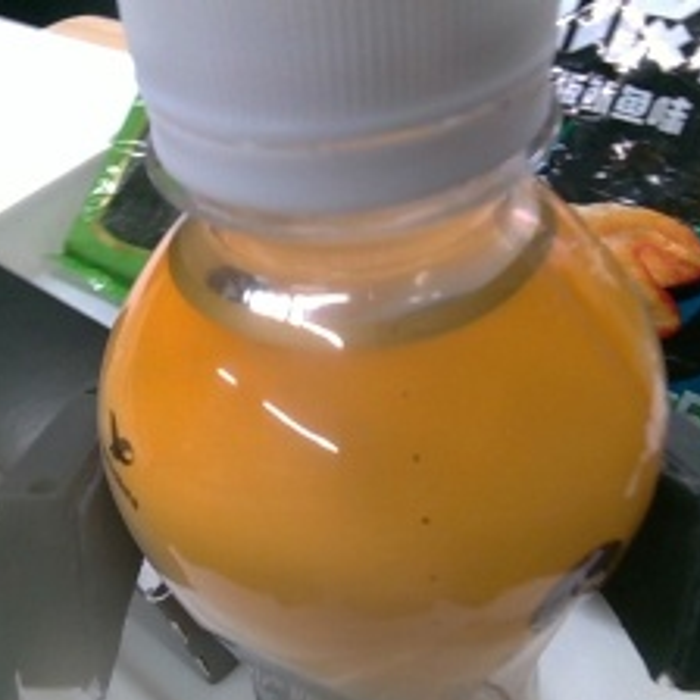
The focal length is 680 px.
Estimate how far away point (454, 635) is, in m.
0.063
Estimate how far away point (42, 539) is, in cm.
7.1
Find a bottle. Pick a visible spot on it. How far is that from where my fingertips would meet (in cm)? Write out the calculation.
Where the fingertips would meet: at (346, 413), depth ≈ 11.2 cm
Bottle: at (382, 398), depth ≈ 5.8 cm
Forward = object depth − fingertip depth = 5.8 − 11.2 = -5.4 cm
Right of the fingertips ≈ -0.1 cm
Down from the fingertips ≈ -0.4 cm
Straight-line distance = √(forward² + right² + down²) = √((-5.4)² + (-0.1)² + (-0.4)²) = 5.4 cm
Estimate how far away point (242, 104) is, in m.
0.049
